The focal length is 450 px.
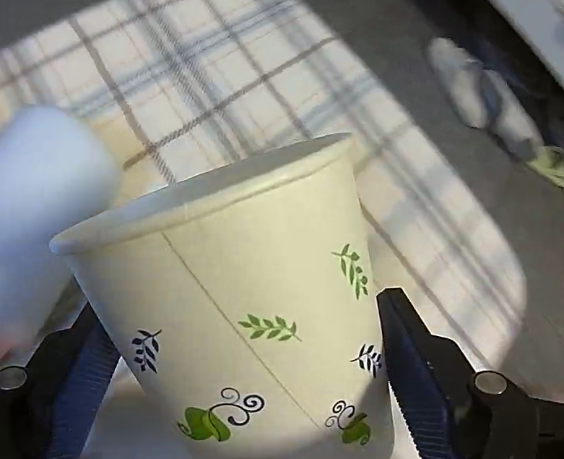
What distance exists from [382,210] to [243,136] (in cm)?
10.9

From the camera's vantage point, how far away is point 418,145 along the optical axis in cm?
33.9

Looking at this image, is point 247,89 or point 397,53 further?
point 397,53

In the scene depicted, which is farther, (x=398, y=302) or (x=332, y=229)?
(x=398, y=302)

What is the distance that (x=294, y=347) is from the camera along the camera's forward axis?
80 millimetres

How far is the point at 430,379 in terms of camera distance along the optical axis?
0.08 m

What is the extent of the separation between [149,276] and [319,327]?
0.106 ft

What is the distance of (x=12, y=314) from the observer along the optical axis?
154mm

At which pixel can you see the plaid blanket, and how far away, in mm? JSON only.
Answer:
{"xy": [224, 37], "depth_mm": 303}

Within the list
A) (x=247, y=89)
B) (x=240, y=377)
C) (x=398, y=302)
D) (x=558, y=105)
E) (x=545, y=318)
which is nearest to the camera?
(x=240, y=377)

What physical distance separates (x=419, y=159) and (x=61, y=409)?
31.6cm

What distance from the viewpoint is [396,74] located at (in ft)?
3.54

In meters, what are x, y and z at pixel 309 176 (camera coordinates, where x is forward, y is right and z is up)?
(0.076, 0.005, 0.009)

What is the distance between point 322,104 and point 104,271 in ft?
0.88

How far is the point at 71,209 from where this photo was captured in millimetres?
175

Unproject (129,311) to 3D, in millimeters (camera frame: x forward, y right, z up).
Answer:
(77, -27, -15)

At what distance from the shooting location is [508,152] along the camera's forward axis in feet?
3.83

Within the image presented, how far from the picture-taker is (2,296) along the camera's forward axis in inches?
5.92
